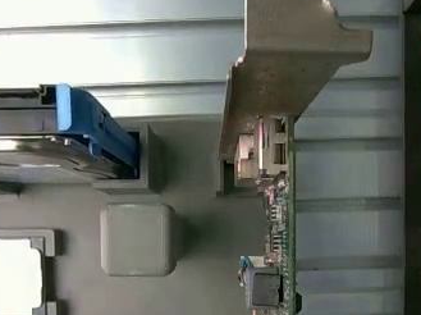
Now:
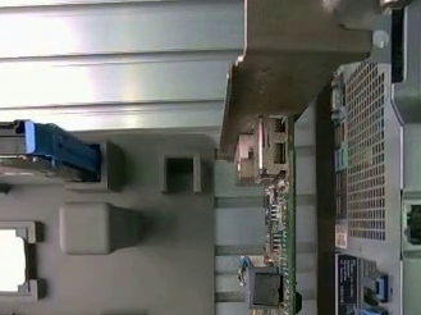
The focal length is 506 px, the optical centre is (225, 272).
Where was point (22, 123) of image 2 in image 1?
[52, 89]
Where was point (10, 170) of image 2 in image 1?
[30, 161]
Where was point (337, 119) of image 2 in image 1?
out of view
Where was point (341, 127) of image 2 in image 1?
out of view
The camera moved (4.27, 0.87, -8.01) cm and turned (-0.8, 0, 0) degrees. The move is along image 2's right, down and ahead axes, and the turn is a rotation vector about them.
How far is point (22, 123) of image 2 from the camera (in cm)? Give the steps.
In image 1: (52, 89)
Lens distortion: small
With the camera's turn undone = (52, 89) rotated by (0.8, 0, 0) degrees = (51, 81)
Disparity in y = 81 - 123 = -42 px
Pixels from centre = 81 - 272 = -191 px
Depth = (focal length * move down - pixels from centre * move ahead) / disparity = (506 * 0.87 - (-191) * (-8.01)) / (-42) = (440.22 - 1529.91) / (-42) = -1089.69 / (-42) = 25.9 cm
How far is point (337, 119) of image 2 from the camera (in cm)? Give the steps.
In image 1: out of view, so can't triangulate
Depth: about 38.5 cm
